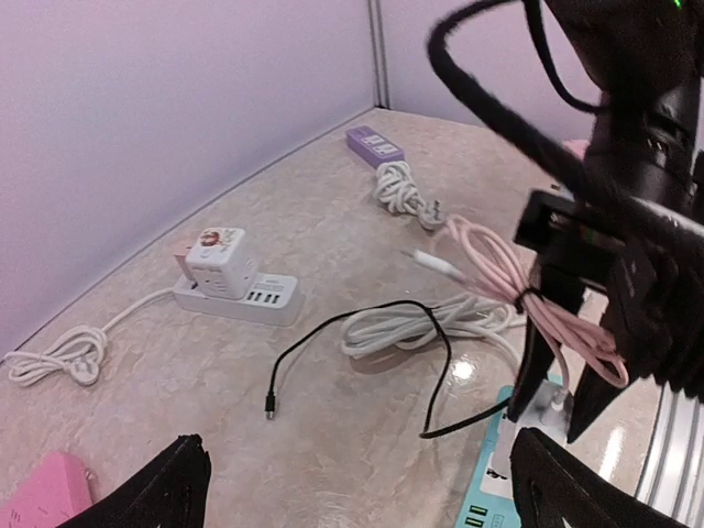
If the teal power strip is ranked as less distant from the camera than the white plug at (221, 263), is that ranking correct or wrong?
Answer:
correct
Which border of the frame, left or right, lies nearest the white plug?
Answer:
left
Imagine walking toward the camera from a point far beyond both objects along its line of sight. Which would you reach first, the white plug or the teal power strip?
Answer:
the white plug
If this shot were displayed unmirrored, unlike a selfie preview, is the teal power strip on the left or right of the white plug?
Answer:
right
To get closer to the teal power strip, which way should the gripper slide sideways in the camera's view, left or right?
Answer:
right
